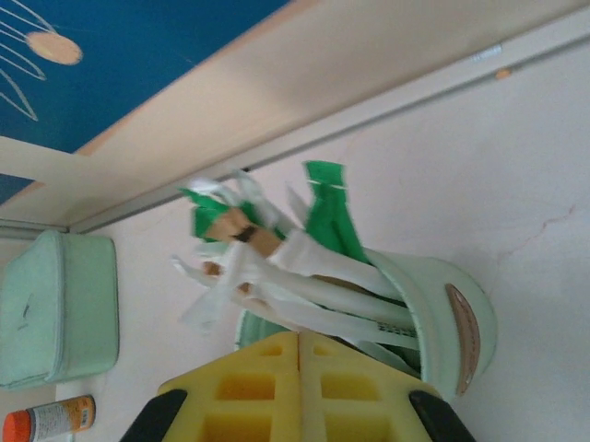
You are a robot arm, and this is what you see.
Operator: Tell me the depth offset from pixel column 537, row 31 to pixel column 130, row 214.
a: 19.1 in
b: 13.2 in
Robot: b
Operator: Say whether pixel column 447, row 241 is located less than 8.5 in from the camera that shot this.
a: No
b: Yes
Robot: a
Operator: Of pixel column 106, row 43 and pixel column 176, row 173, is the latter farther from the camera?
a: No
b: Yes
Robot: b
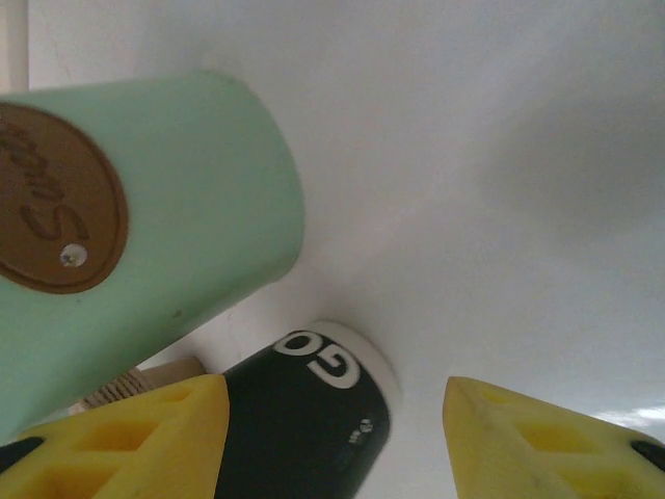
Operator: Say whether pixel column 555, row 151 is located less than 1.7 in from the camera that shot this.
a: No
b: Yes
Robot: a
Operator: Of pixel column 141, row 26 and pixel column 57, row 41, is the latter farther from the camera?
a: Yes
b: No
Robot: a
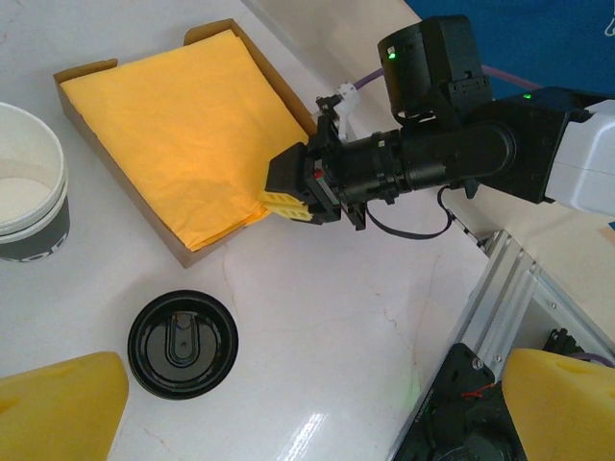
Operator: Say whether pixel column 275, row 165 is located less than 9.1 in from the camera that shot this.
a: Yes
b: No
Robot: b
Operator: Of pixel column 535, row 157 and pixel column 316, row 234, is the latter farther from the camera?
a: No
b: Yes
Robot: b
